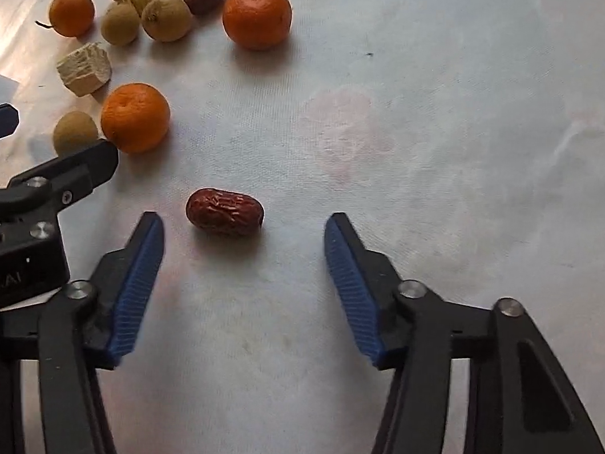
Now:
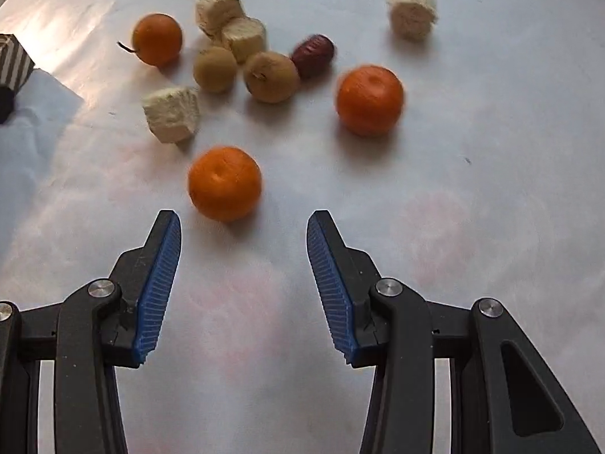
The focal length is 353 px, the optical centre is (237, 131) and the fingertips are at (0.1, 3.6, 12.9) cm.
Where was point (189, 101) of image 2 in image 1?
[98, 56]
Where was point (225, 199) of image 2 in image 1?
[131, 128]
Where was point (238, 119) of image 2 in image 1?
[144, 62]
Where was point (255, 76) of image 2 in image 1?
[148, 19]
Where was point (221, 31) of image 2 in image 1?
out of view
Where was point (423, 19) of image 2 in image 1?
out of view
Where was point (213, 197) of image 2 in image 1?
[119, 127]
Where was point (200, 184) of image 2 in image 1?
[108, 118]
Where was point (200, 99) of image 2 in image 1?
[110, 53]
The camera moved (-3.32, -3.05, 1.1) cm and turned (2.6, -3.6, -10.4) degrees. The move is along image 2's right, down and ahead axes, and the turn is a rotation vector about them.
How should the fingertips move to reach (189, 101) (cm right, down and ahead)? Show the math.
Same point in image 1: (98, 56)
Lens distortion: too large to triangulate
Depth ≈ 17.2 cm
Right of the camera = (x − centre x) × depth / focal length = (189 − 237) × 17.2 / 353 = -2.3 cm
Down from the camera = (y − centre y) × depth / focal length = (101 − 131) × 17.2 / 353 = -1.5 cm
Offset = (right, down, depth) − fingertips = (-2.3, -1.5, 17.2) − (0.1, 3.6, 12.9) = (-2.4, -5.1, 4.3) cm
Is that point where the fingertips would close? no
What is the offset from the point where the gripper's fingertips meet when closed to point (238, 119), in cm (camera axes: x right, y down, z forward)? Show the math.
Same point in image 1: (144, 62)
Lens distortion: small
With the camera's turn undone = (144, 62) rotated by (-2.6, 3.6, 10.4) degrees = (180, 66)
Disparity in x = 180 − 238 = -58 px
Pixels from centre = 180 − 237 = -57 px
Depth = (focal length × move right − pixels from centre × move ahead) / disparity = (353 × (-3.32) − (-57) × 1.1) / (-58) = (-1171.96 − (-62.7)) / (-58) = -1109.26 / (-58) = 19.1 cm
Right of the camera = (x − centre x) × depth / focal length = (238 − 237) × 19.1 / 353 = 0.1 cm
Down from the camera = (y − centre y) × depth / focal length = (119 − 131) × 19.1 / 353 = -0.6 cm
Offset = (right, down, depth) − fingertips = (0.1, -0.6, 19.1) − (0.1, 3.6, 12.9) = (0.0, -4.2, 6.2) cm
Is that point where the fingertips would close? no
